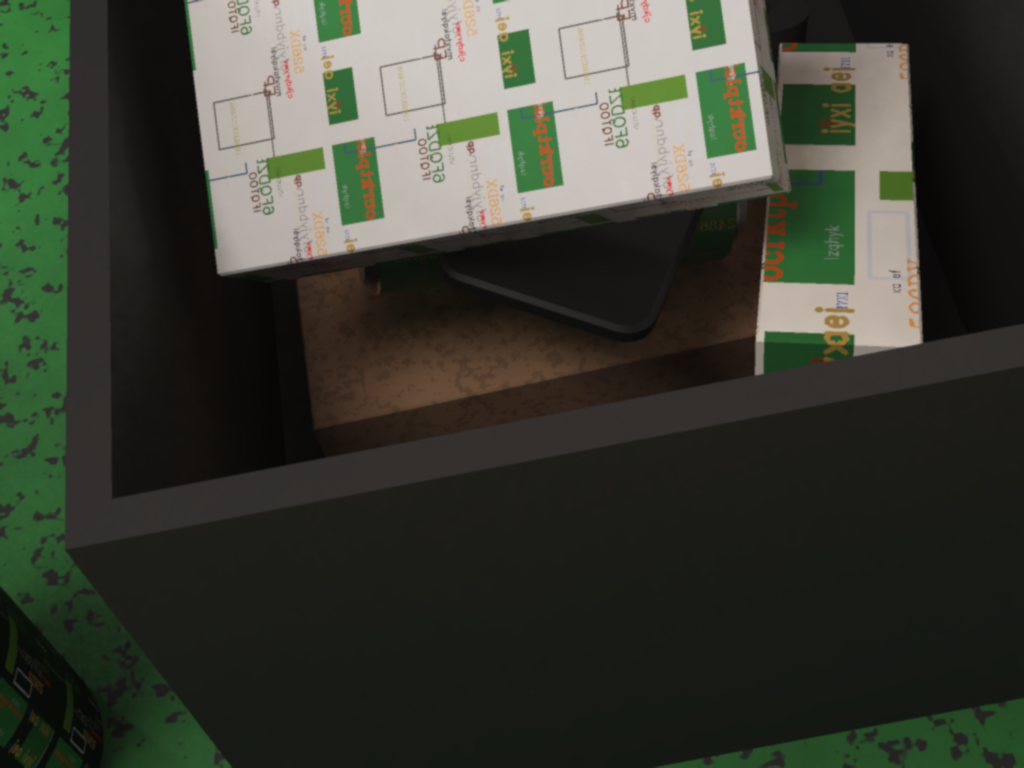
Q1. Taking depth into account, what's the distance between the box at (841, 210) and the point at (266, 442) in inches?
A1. ~9.3 inches

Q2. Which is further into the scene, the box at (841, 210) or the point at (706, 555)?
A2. The box at (841, 210) is farther.

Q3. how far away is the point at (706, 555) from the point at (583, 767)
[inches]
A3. Close to 5.8 inches.

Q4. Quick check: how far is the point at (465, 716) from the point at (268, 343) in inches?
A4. They're about 8.5 inches apart.

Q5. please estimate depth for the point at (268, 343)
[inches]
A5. Estimated at 25.9 inches.

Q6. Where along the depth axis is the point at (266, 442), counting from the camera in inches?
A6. 24.0 inches from the camera.

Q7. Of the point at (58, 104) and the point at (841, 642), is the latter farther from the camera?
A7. No

